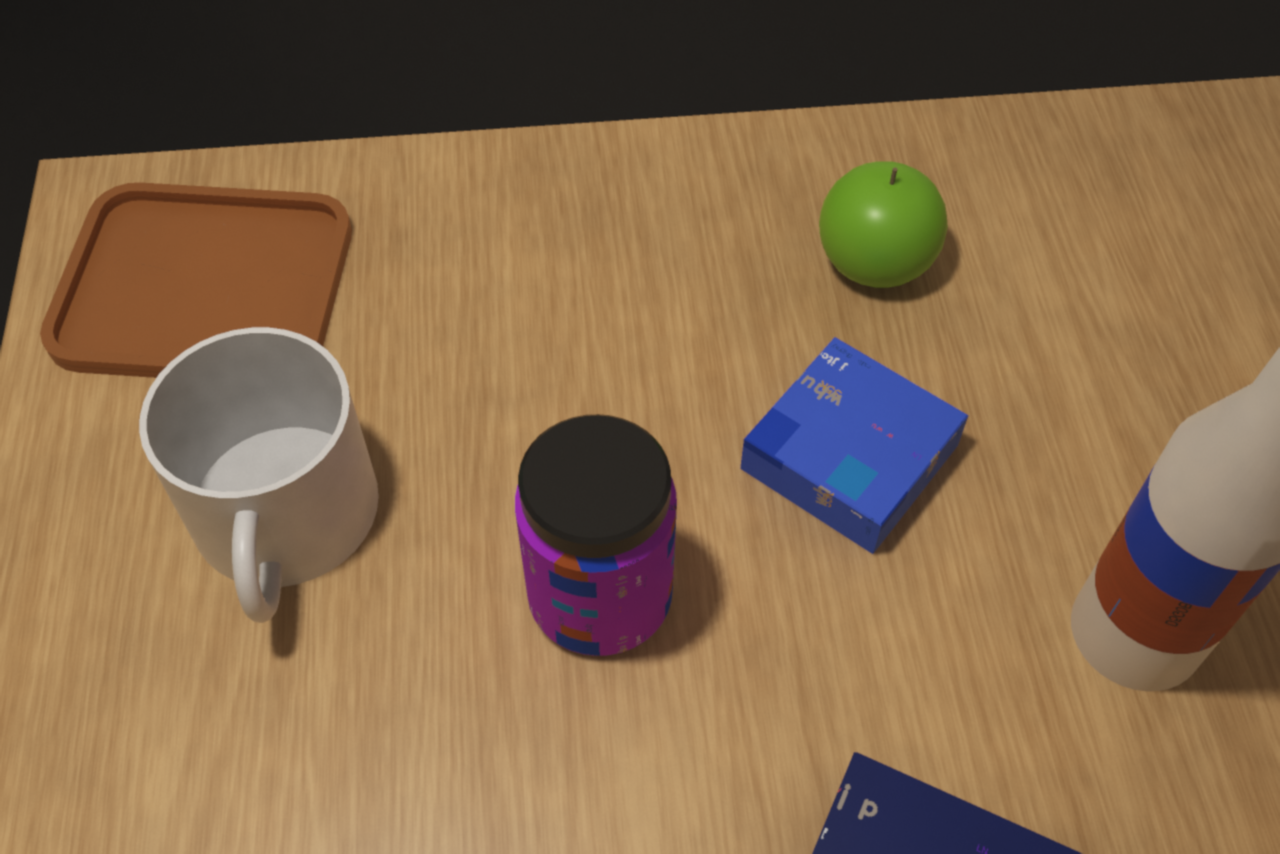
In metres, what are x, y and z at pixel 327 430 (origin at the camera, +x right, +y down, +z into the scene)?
(-0.156, 0.002, 0.679)

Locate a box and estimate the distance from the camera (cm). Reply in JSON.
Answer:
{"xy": [852, 443], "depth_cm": 64.9}

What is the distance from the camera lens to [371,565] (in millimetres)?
644

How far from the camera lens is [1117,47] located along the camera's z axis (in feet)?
7.01

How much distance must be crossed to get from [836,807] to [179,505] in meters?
0.31

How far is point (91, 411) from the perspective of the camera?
69.3 centimetres

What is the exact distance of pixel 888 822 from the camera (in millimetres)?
552

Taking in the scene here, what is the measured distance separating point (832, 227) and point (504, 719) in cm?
30.2

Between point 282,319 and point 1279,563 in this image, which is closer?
point 1279,563

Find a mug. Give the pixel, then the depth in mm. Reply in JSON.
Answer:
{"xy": [256, 439], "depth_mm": 679}

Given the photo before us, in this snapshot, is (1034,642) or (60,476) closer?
(1034,642)

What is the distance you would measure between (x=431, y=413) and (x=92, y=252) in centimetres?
22.2

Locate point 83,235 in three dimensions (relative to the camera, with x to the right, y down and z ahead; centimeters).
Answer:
(-30.5, -10.5, 74.5)

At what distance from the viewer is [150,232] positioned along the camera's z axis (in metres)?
0.76

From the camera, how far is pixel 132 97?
206.7cm

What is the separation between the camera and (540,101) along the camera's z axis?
2065 millimetres

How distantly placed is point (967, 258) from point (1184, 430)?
258 mm

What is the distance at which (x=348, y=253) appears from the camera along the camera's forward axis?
75.3cm

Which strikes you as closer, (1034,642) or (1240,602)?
(1240,602)
